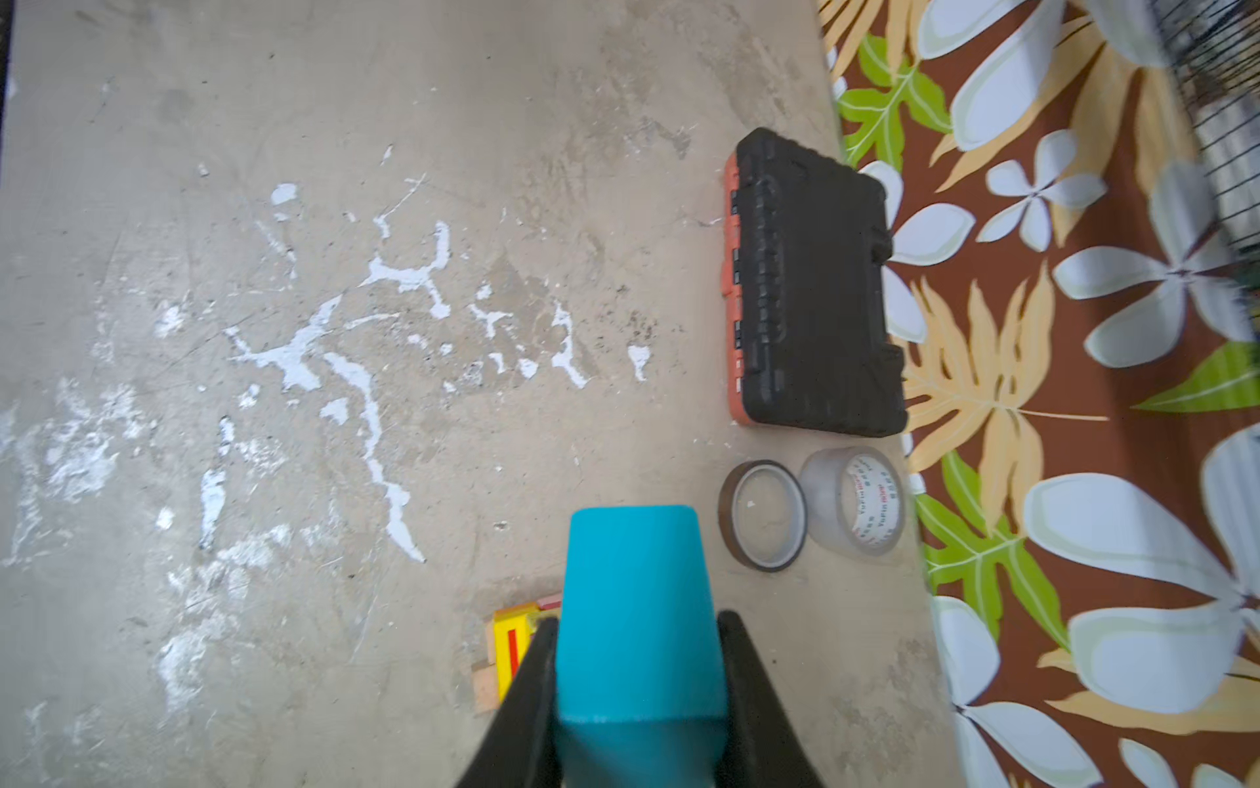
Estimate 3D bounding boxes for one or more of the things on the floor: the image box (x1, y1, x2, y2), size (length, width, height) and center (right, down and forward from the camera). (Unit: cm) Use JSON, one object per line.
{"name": "brown tape roll", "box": [718, 460, 807, 572], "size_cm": [8.9, 8.8, 1.6], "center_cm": [11.9, 10.1, 40.5]}

